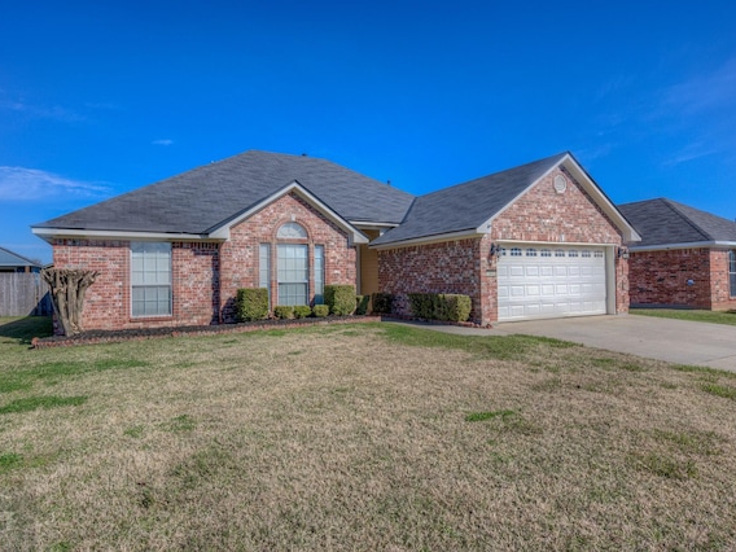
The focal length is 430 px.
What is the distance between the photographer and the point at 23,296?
20.7 metres

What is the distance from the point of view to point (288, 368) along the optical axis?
751 centimetres

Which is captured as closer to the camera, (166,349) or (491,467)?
(491,467)

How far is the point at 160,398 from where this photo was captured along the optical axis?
587 centimetres

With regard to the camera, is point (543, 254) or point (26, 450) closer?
point (26, 450)

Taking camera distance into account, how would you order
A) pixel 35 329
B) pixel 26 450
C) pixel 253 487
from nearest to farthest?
pixel 253 487 < pixel 26 450 < pixel 35 329

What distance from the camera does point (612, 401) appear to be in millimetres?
5346

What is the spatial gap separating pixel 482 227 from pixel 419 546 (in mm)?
10875

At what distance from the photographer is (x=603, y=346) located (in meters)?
9.20

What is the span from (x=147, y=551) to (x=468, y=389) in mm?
4320

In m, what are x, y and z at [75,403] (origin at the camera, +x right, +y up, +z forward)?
(-3.86, -1.69, 5.71)

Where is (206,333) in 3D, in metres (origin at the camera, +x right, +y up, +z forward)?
(-4.39, -1.58, 11.68)

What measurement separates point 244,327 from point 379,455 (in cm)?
913

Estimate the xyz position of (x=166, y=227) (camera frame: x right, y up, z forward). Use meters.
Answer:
(-6.14, 1.48, 13.12)

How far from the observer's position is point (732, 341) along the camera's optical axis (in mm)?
9590

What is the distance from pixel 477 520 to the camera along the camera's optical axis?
2.89 meters

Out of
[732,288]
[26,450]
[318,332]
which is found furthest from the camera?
[732,288]

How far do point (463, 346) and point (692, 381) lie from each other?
4107mm

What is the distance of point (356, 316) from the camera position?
47.0 feet

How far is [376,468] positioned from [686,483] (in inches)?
96.9

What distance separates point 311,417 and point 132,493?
1969 mm

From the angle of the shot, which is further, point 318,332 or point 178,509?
point 318,332

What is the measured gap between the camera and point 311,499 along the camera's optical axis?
3201mm
